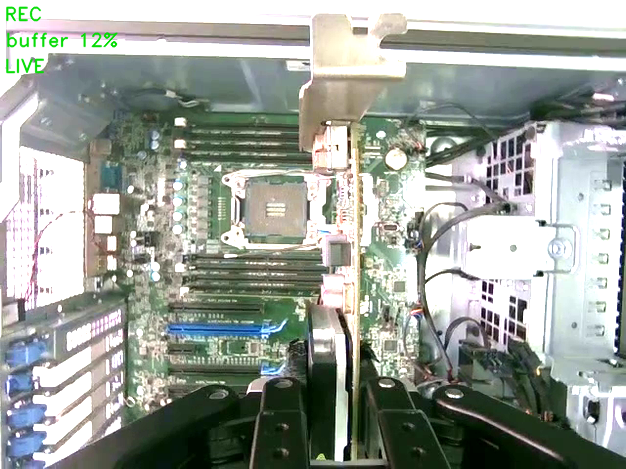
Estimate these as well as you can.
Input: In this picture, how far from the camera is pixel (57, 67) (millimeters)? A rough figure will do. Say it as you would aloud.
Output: Two hundred thirty-eight millimetres
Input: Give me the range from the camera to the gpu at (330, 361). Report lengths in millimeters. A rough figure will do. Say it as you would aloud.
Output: One hundred eighteen millimetres
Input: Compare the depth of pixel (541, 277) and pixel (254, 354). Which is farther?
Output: Pixel (254, 354)
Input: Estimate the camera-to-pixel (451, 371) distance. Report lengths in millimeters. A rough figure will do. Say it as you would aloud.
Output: Three hundred fifty millimetres
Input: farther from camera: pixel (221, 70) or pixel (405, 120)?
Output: Pixel (405, 120)
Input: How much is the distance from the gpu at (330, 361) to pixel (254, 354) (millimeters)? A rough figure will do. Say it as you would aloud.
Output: Two hundred sixty-nine millimetres
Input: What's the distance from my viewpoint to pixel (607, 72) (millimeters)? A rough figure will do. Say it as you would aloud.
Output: Two hundred thirty-two millimetres
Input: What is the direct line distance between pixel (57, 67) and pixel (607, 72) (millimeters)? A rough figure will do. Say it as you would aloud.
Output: Three hundred thirty-nine millimetres
